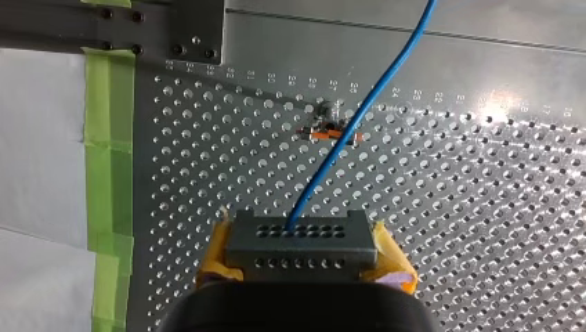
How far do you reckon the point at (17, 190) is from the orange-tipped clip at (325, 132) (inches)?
14.8 in
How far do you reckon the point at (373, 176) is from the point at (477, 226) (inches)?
4.6 in
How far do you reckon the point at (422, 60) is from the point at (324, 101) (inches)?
3.9 in
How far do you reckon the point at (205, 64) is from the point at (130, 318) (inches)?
11.8 in
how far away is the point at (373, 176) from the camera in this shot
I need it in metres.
0.417 m
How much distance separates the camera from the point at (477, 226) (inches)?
16.7 in
